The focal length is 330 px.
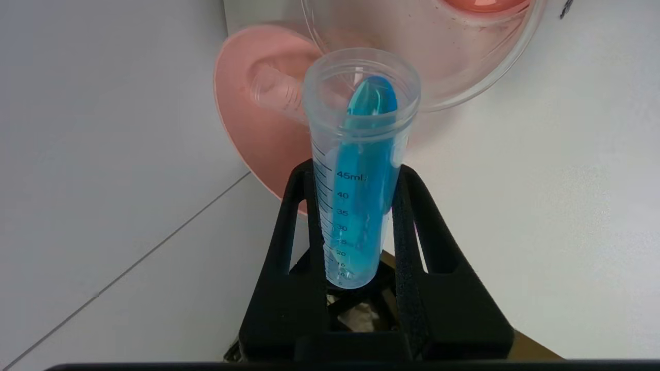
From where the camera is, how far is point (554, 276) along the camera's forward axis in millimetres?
267

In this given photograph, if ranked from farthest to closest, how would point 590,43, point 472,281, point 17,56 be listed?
point 17,56
point 590,43
point 472,281

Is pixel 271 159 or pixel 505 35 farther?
pixel 271 159

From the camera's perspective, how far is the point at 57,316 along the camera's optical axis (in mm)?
300

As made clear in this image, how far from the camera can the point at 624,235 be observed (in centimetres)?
21.4

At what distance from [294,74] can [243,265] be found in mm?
398

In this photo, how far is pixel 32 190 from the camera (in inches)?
9.18

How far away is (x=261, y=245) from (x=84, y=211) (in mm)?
346

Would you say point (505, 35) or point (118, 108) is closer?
point (505, 35)

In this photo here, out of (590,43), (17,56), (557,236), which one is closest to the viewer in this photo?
(590,43)

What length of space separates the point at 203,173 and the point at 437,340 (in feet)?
1.167

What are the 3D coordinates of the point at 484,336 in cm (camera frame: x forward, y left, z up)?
(6.4, -3.1, -3.0)

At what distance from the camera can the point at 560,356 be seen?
321mm

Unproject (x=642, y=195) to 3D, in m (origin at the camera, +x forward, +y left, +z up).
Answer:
(0.195, -0.187, -0.007)

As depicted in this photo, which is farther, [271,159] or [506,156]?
[271,159]

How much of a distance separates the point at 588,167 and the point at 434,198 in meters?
0.114

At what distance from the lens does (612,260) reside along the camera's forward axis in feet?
0.752

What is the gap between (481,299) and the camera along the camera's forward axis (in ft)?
0.236

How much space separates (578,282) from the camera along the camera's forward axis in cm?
25.6

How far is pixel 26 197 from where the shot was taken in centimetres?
23.3

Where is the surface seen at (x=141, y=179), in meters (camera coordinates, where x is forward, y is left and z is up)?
(0.308, 0.172, 0.004)

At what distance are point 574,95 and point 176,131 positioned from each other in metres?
0.312

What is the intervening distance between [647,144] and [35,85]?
35.9 centimetres
